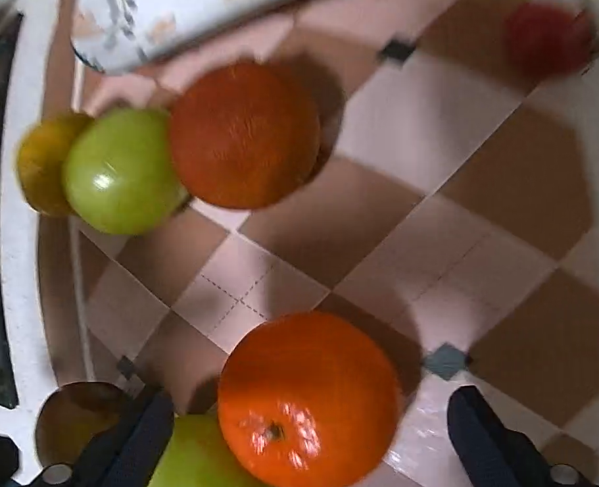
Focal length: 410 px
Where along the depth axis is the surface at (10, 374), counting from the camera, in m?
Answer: About 0.279 m
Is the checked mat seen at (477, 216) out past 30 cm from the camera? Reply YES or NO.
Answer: NO
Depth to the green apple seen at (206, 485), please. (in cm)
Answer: About 12.7 cm
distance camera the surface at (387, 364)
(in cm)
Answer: About 12.4 cm
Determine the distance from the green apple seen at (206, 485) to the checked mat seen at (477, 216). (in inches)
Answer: About 5.4 in
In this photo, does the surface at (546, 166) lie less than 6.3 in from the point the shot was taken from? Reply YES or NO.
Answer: YES
